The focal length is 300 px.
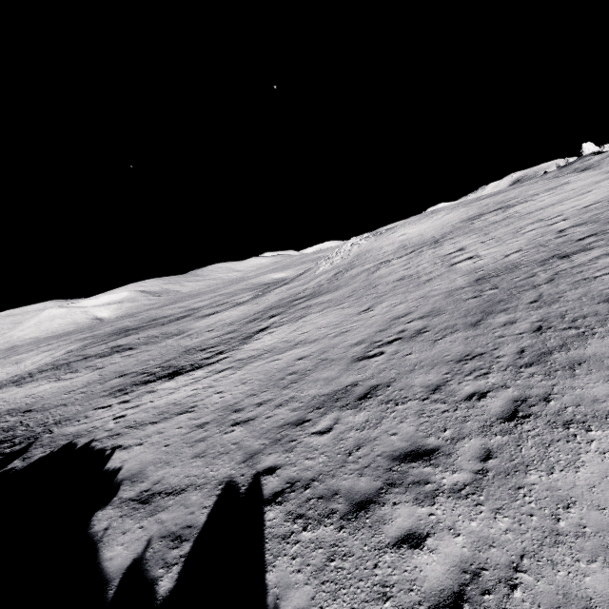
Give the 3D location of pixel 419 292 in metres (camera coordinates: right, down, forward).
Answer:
(6.60, -0.68, 17.52)

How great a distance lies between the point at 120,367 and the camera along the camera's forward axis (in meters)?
29.3

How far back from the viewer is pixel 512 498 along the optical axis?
5.28 metres

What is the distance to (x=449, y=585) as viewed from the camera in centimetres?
445

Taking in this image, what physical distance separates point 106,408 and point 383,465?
1809 centimetres

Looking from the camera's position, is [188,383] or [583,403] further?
[188,383]

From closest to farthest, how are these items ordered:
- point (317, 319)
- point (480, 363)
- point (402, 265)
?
point (480, 363)
point (317, 319)
point (402, 265)

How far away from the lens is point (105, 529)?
811 cm

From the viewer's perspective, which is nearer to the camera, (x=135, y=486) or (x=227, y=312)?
(x=135, y=486)

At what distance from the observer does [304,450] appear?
28.1 feet

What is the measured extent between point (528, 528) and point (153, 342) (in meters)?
40.4

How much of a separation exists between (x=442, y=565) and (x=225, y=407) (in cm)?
1016

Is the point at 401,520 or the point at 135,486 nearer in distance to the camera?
the point at 401,520

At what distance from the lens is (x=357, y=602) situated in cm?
465

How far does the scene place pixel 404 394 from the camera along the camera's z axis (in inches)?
361

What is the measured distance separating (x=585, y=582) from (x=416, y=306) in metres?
12.4

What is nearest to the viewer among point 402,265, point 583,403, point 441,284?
point 583,403

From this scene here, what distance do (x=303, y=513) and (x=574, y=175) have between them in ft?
157

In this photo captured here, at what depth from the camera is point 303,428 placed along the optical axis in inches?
377

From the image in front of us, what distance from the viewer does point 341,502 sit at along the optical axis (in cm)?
644

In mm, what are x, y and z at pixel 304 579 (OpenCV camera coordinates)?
(8, 4728, 5227)

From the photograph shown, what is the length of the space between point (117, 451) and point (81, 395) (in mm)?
14406

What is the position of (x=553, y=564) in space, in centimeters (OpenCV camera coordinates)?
(346, 362, 423)
